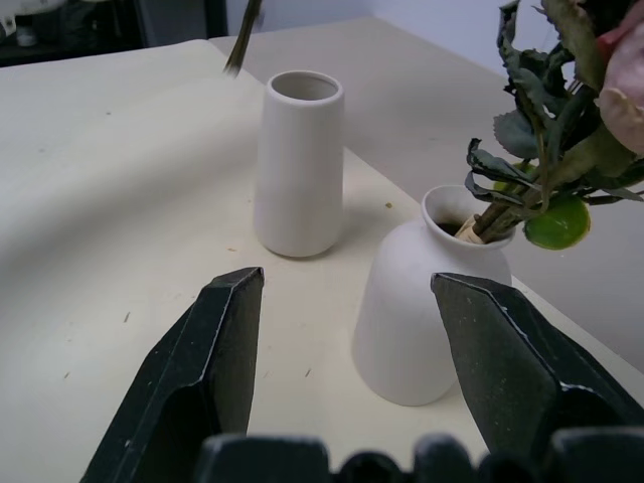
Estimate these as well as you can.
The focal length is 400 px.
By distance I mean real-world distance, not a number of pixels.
* **distance between point x=295, y=139 and point x=264, y=130:** 2.6 centimeters
* **range to the cylinder:** 28.2 centimeters
